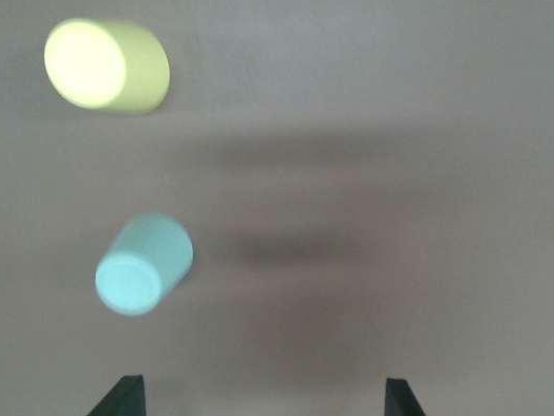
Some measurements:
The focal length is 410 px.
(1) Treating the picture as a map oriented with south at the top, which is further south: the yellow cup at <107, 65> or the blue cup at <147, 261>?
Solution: the yellow cup
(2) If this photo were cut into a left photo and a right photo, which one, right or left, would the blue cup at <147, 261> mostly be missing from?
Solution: right
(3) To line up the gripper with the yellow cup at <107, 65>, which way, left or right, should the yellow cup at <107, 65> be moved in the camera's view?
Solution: right
